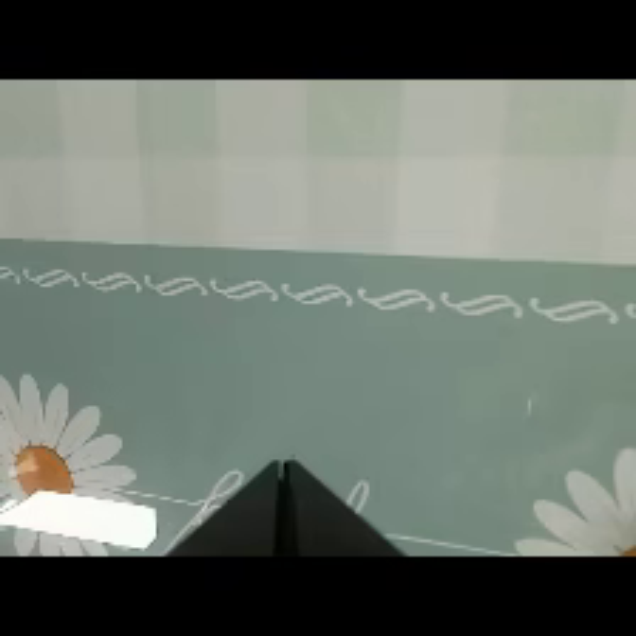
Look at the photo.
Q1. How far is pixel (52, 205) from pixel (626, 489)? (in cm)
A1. 30.8 centimeters

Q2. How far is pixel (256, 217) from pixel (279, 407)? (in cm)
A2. 9.6 centimeters

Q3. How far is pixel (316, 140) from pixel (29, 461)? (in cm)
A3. 25.4 centimeters

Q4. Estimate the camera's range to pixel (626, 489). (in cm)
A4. 28.7 centimeters

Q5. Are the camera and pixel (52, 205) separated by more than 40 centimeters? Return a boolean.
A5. false

